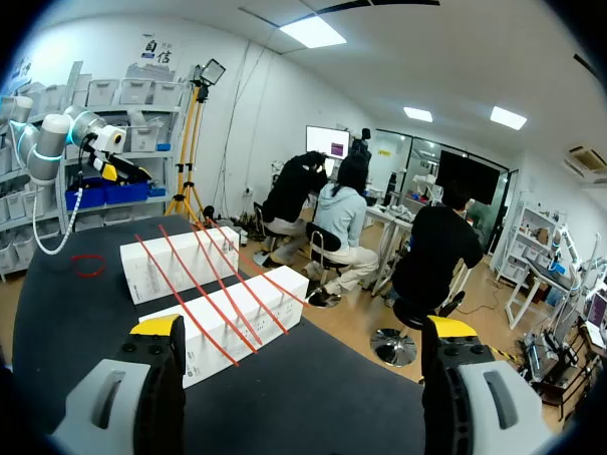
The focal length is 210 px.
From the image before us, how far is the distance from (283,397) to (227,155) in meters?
2.785

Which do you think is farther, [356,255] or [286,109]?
[286,109]

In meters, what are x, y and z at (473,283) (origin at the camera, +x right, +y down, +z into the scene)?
(2.615, 0.858, 2.403)

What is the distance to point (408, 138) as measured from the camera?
5071 millimetres

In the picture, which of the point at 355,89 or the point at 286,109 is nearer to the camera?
the point at 286,109

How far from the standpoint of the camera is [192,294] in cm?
40.4

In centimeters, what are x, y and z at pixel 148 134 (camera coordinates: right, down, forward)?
(-125.6, -75.5, 125.7)

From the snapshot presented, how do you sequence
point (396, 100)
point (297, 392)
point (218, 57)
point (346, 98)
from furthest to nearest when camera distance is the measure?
1. point (346, 98)
2. point (396, 100)
3. point (218, 57)
4. point (297, 392)

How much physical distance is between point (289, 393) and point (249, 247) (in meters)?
2.174

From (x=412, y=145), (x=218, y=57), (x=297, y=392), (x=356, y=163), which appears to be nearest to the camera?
(x=297, y=392)

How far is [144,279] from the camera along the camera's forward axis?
322 millimetres

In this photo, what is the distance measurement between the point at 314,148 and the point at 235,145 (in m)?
1.061

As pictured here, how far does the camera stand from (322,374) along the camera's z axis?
0.957 feet

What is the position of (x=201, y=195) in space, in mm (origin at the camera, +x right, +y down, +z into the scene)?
(-1309, -405, 2466)

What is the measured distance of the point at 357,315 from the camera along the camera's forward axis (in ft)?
5.218

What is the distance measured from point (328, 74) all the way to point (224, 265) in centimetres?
388.1

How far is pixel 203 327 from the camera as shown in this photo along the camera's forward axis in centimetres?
21.8

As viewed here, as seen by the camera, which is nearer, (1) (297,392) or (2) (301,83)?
(1) (297,392)

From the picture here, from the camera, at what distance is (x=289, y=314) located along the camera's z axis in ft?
1.174

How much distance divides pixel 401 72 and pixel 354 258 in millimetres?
2752

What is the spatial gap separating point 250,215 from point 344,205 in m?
1.870

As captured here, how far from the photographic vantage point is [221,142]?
241.5 centimetres

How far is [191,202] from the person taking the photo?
237.4cm
